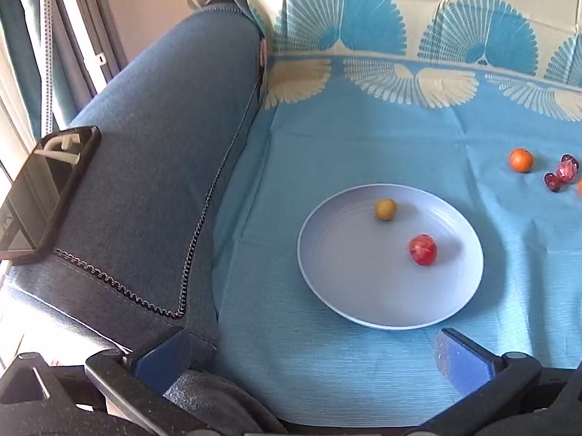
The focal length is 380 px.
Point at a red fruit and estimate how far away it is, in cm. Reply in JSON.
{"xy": [422, 247], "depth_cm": 38.1}
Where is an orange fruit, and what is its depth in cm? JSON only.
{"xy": [521, 159], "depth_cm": 48.8}
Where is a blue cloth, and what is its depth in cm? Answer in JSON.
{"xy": [577, 279], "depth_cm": 36.7}
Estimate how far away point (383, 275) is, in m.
0.389
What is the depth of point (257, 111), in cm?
63.7
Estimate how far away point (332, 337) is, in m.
0.350
